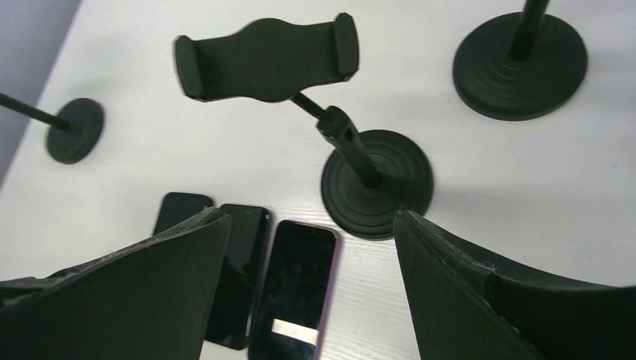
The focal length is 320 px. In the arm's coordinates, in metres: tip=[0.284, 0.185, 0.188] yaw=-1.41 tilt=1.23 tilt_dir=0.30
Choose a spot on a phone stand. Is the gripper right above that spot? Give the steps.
Phone stand: at (520, 65)
Where the gripper would land: (381, 255)
Offset right in the image ≈ 0.142 m
Offset up in the image ≈ 0.165 m
Image right, in the arm's axes = (cos(yaw), sin(yaw)) = (cos(-1.41), sin(-1.41)) = (0.160, -0.987)
Image up, in the arm's axes = (-sin(yaw), cos(yaw)) = (0.987, 0.160)
Move = offset right * image right + offset up * image up = 0.142 * (0.160, -0.987) + 0.165 * (0.987, 0.160) = (0.186, -0.114) m
Goal = tip + move = (0.284, 0.185) + (0.186, -0.114) = (0.470, 0.071) m
Distance to move = sqrt(0.186^2 + (-0.114)^2) = 0.218 m
Lined up (within 0.02 m)? 0.218 >= 0.02, so no
